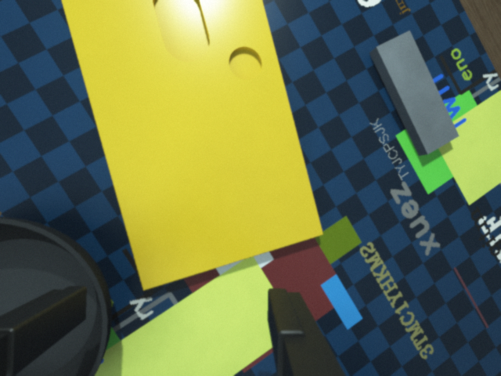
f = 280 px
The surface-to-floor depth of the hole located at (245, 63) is 0.004 metres.
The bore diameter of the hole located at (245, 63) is 0.022 metres.
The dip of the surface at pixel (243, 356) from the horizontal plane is 0°.
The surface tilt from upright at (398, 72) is 90°.
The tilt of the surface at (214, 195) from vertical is 90°.
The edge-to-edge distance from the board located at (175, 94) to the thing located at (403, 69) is 0.073 metres.
